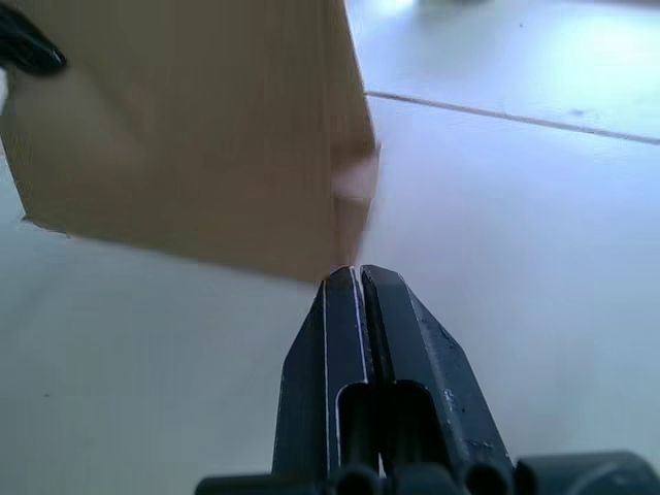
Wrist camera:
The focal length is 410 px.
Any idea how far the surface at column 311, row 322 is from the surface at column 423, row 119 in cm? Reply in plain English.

Straight line: 23.9 cm.

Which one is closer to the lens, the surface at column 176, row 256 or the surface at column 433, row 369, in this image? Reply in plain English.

Looks like the surface at column 433, row 369.

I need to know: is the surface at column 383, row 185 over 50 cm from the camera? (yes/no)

No.

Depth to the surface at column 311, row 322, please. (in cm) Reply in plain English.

It's roughly 7.4 cm from the lens.

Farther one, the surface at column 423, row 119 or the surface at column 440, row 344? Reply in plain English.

Probably the surface at column 423, row 119.

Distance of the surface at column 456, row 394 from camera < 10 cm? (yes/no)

Yes.

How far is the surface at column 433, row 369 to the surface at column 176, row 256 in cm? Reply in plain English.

The distance is about 21.2 cm.

